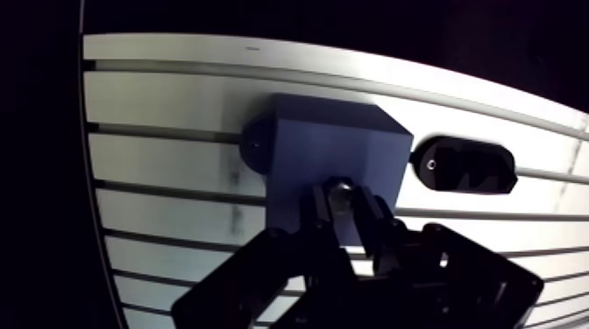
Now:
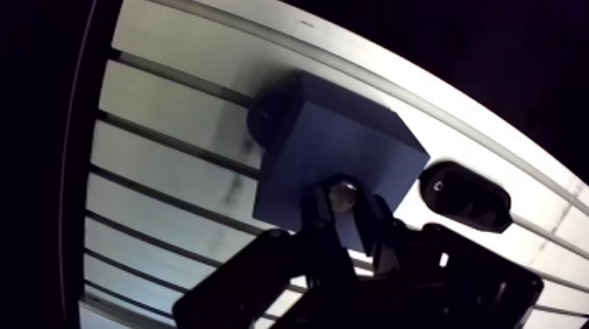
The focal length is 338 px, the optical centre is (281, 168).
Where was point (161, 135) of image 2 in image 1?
[158, 187]
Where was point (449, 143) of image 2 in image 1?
[434, 119]
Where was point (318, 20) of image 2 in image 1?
[262, 42]
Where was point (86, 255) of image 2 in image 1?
[126, 310]
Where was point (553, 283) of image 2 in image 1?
[585, 222]
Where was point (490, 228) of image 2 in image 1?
[495, 191]
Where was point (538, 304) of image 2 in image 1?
[575, 245]
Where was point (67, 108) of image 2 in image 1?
[69, 185]
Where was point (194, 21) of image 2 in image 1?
[153, 78]
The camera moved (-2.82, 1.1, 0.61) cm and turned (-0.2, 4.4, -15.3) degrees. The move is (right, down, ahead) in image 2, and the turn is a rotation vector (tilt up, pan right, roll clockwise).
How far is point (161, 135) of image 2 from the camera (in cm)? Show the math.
Same point in image 1: (158, 187)
Lens distortion: too large to triangulate
Depth by eye ≈ 25.0 cm
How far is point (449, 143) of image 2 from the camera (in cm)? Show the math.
Same point in image 1: (434, 119)
Lens distortion: too large to triangulate
Depth by eye ≈ 24.4 cm
